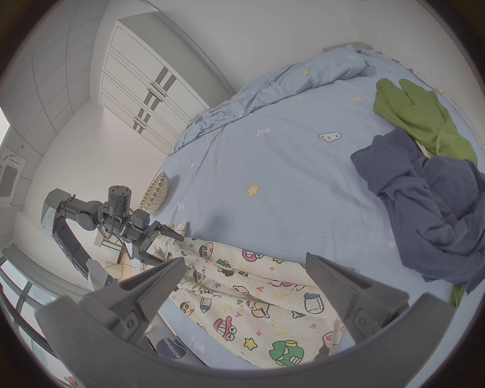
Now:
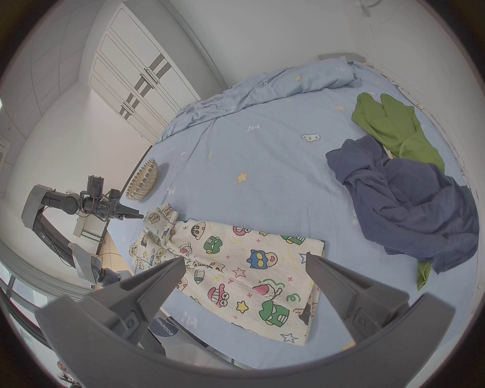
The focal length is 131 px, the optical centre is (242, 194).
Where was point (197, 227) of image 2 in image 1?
[205, 248]
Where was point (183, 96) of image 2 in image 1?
[191, 106]
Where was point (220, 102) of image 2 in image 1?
[228, 108]
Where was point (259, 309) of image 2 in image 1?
[269, 348]
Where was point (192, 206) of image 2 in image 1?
[201, 223]
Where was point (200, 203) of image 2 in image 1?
[208, 220]
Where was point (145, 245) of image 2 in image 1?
hidden
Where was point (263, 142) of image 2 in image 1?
[275, 146]
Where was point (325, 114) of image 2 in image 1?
[343, 107]
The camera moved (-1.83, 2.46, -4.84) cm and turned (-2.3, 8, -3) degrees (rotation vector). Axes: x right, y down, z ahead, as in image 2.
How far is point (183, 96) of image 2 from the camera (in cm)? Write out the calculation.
Match in image 1: (191, 106)
Lens distortion: too large to triangulate
Depth by eye: about 114.1 cm
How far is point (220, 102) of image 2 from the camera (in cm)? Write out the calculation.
Match in image 1: (228, 108)
Lens distortion: too large to triangulate
Depth by eye: about 67.9 cm
